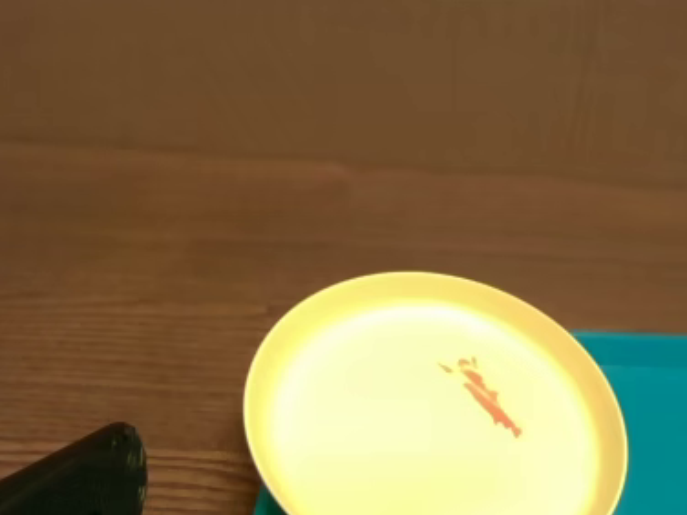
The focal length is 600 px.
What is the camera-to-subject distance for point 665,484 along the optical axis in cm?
27.6

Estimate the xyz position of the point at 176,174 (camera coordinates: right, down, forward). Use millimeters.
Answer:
(-155, -79, 591)

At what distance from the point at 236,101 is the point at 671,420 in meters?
0.482

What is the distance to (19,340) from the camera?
38.8cm

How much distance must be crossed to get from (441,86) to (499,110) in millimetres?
64

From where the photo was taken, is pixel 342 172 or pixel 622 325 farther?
pixel 342 172

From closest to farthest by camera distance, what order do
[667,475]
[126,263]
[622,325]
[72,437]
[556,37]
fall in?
[667,475], [72,437], [622,325], [126,263], [556,37]

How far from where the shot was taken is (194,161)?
2.027ft

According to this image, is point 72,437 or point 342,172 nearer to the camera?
point 72,437

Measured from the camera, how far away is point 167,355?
37.3 cm

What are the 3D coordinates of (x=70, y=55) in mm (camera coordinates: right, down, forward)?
(-258, -194, 607)

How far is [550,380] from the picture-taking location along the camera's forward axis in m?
0.314

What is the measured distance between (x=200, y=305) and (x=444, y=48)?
0.332 metres

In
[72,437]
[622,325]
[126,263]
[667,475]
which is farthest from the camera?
[126,263]

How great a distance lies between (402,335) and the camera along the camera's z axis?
0.343 m

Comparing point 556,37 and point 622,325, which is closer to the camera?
point 622,325

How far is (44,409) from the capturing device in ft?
1.108

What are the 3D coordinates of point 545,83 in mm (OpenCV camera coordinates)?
(199, -172, 558)

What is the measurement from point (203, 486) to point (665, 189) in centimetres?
53.0

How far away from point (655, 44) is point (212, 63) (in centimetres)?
42.7

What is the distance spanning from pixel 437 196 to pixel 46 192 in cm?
34.3

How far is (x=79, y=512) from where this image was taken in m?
0.085

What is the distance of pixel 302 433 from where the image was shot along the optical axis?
0.947 feet
